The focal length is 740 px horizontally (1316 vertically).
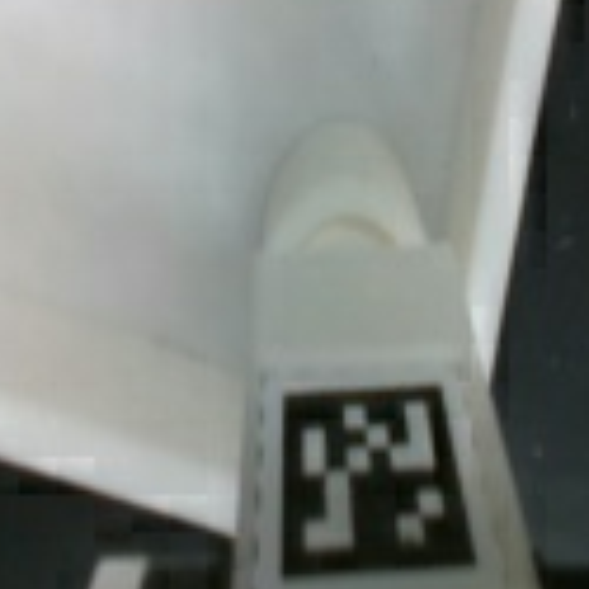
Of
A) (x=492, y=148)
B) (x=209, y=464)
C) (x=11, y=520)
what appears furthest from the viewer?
(x=11, y=520)

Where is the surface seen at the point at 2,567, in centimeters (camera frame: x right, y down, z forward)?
(-6.7, 3.5, 17.6)

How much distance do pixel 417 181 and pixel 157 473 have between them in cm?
6.1

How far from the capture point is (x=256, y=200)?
0.15 meters

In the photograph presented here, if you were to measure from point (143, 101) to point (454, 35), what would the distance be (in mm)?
63

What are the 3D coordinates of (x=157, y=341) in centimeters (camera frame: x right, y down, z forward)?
(-2.9, 0.6, 16.1)

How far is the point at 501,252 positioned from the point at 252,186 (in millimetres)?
51

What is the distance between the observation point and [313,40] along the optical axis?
0.15 m

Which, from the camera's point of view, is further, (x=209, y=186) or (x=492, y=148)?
(x=209, y=186)

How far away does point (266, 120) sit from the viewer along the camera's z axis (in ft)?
0.49

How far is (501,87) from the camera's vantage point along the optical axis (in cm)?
12.7

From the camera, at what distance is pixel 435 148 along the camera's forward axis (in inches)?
5.89

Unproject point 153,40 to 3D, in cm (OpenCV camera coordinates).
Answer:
(-2.8, -2.9, 14.9)

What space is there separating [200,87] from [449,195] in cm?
5.2

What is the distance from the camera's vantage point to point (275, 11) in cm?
14.7

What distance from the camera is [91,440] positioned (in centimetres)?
14.6

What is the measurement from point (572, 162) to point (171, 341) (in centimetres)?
8.7

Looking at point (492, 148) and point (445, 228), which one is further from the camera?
point (445, 228)

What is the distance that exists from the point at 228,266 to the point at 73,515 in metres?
0.05

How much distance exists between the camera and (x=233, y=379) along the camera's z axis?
16.1cm

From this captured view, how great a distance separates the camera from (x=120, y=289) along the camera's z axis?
15.9cm

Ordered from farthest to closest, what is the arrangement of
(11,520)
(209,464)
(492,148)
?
(11,520) → (209,464) → (492,148)

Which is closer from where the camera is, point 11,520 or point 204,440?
point 204,440
